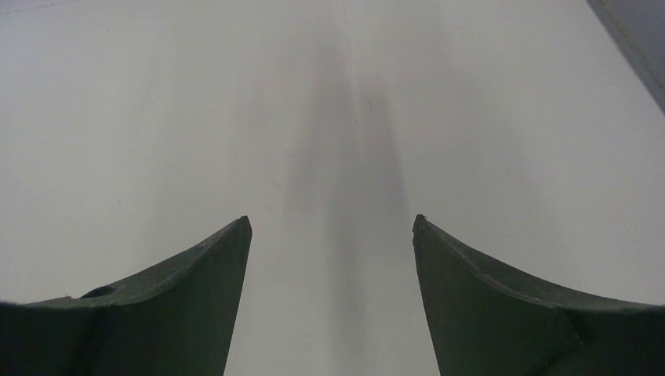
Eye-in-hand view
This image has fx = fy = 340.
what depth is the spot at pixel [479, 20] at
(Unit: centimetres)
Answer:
31.5
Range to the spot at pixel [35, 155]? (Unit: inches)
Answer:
12.4
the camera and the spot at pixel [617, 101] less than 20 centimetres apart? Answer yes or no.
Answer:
No.
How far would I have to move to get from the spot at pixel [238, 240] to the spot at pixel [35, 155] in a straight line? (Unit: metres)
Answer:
0.311
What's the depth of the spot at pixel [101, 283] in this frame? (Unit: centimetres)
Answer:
24.5
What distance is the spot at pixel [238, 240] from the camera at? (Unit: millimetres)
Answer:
129
